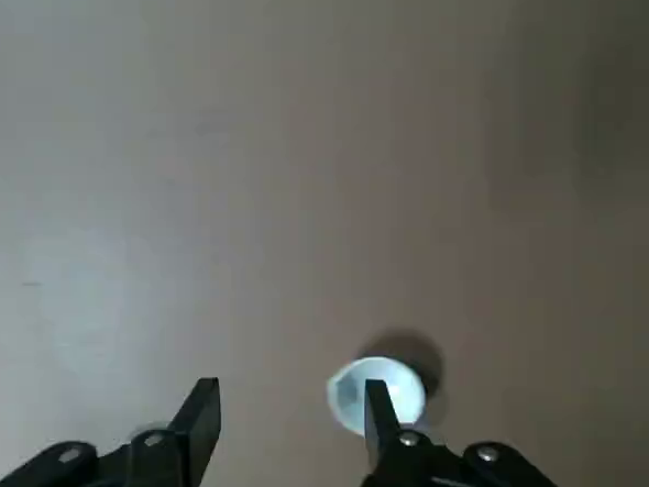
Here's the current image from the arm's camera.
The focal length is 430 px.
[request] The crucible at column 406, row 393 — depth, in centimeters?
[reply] roughly 31.7 centimeters
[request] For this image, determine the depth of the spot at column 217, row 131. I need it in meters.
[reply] roughly 0.299 meters
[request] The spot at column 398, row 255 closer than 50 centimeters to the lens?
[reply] yes
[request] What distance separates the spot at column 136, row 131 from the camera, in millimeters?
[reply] roughly 304 millimeters
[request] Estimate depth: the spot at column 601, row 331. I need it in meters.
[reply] roughly 0.310 meters
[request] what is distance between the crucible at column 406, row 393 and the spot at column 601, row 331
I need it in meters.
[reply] roughly 0.148 meters
